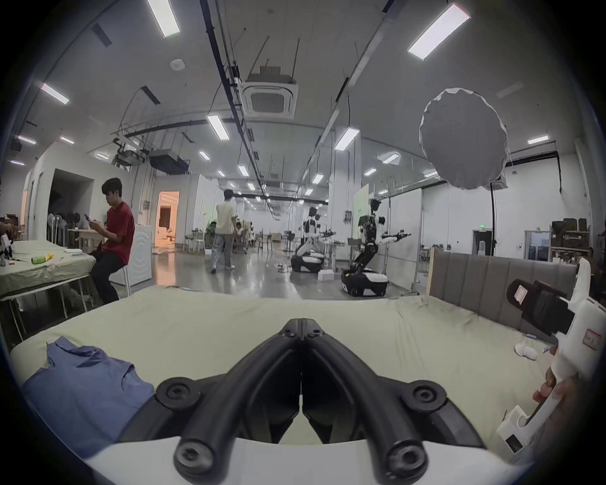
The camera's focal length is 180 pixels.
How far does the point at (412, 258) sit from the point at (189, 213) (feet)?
24.6ft

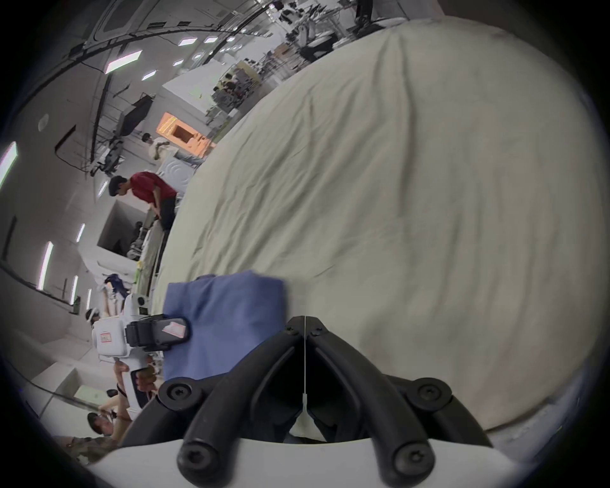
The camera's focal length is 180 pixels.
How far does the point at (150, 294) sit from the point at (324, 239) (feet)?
6.1ft

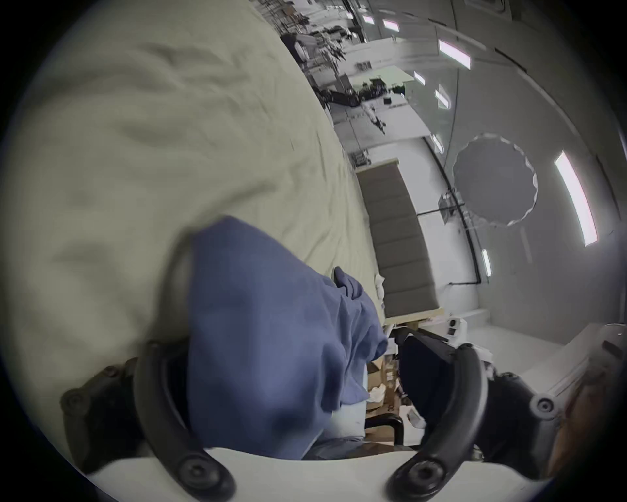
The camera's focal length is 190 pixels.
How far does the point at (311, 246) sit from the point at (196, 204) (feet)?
0.5ft

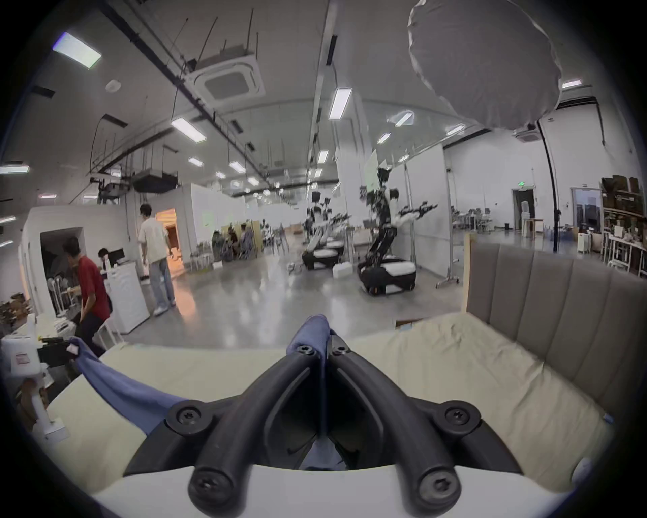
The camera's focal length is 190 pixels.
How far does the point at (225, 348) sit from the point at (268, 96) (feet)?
21.7ft

